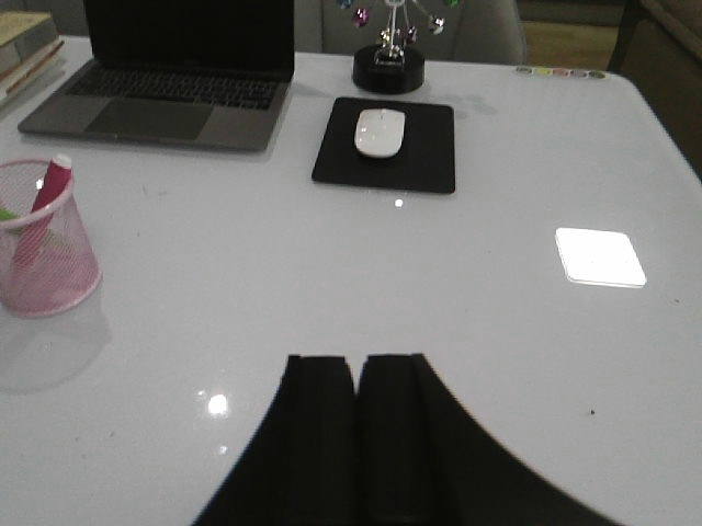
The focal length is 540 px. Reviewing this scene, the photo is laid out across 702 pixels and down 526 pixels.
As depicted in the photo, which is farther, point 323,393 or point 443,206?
point 443,206

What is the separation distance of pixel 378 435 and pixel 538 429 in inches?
13.49

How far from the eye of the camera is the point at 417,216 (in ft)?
1.88

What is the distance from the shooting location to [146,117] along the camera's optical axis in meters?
0.69

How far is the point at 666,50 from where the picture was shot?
1384 mm

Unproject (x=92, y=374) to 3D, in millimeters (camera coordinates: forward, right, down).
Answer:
(415, -194, 95)

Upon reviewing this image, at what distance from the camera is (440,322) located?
0.46 metres

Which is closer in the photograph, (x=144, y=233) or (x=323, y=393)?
(x=323, y=393)

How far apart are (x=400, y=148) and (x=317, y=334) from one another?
0.31m

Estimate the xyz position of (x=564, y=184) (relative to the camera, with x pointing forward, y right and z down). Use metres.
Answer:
(0.624, 0.249, -0.075)

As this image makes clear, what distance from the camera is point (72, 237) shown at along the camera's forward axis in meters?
0.44

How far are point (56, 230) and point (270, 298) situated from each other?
0.18 metres

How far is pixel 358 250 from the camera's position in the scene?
52.8 centimetres

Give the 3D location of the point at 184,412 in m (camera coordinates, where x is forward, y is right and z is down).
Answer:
(0.393, -0.118, 0.118)

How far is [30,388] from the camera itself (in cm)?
40.4

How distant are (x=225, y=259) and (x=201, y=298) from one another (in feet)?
0.17

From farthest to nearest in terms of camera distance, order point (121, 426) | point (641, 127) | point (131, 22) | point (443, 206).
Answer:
point (131, 22), point (641, 127), point (443, 206), point (121, 426)

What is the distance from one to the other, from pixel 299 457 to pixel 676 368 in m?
0.45

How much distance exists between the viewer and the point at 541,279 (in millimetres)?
505

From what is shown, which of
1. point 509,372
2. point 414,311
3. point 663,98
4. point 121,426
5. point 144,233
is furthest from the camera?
point 663,98

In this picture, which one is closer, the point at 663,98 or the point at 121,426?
the point at 121,426

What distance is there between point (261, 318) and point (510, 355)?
20.8 cm

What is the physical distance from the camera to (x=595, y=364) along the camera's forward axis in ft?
1.43
